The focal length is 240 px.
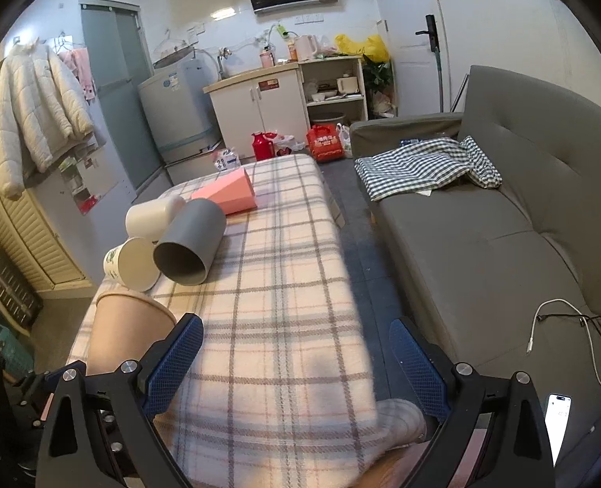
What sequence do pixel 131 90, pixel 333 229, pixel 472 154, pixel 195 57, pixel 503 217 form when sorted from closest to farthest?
pixel 333 229 → pixel 503 217 → pixel 472 154 → pixel 131 90 → pixel 195 57

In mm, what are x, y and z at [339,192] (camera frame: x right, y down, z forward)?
(227, -304, 1392)

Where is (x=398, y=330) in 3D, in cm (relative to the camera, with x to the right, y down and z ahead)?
(4.5, 4.0, 10.1)

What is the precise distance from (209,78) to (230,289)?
7.391ft

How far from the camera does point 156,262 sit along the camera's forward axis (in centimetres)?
25.2

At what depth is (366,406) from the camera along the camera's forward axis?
0.468 feet

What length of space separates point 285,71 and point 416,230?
158.7 centimetres

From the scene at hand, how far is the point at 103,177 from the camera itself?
1104 millimetres

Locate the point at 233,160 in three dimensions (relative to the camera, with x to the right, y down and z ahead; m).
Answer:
(-0.525, -0.659, 1.782)

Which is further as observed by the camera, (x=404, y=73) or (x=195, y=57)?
(x=195, y=57)

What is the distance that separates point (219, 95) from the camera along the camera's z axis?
5.109 ft

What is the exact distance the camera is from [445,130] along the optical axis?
85.4 centimetres

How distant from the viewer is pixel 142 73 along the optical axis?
4.615 ft

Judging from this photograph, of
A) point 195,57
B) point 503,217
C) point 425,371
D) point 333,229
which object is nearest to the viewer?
point 425,371

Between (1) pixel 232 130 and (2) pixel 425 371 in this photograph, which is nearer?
(2) pixel 425 371

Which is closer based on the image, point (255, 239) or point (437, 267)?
point (255, 239)

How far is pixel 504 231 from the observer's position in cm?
49.7

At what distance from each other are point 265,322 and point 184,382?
0.099 meters

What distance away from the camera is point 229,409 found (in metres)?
0.156

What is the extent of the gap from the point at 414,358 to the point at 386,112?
2.294 meters

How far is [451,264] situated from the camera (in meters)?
0.470

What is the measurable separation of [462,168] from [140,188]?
1.958 m

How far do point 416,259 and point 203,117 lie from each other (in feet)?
6.124
